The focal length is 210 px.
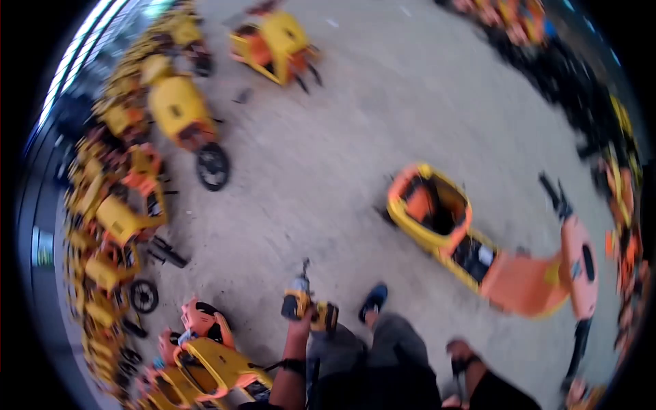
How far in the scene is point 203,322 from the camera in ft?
3.122

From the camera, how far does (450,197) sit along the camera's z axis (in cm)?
85.4

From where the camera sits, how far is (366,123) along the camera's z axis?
1.287m

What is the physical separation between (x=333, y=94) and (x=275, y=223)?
3.210 feet

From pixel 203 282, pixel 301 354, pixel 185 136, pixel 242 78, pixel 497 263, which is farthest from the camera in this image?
pixel 242 78

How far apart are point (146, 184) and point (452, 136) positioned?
2.534 metres

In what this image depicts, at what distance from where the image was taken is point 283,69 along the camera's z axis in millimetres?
1249

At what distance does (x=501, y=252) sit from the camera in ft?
2.843

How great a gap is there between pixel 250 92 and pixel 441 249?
1.754m

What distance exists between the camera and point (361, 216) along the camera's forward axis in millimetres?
1254

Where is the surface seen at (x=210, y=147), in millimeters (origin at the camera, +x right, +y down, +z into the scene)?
(-879, -448, 1213)

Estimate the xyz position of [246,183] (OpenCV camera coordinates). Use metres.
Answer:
(-0.634, -0.205, 1.356)

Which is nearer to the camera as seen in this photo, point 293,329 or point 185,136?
point 293,329

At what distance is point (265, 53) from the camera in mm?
1473

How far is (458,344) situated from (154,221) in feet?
6.612

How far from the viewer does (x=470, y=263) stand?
950mm

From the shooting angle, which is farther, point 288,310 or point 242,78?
point 242,78

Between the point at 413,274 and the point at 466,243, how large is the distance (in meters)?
0.357

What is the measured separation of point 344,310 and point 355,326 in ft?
0.390

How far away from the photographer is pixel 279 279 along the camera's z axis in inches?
48.70

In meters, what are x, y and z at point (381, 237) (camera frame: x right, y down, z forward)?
(0.259, 0.147, 1.219)

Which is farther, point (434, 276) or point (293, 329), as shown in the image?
point (434, 276)

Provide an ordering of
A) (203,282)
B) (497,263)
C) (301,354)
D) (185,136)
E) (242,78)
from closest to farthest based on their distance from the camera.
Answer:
(301,354), (497,263), (185,136), (203,282), (242,78)
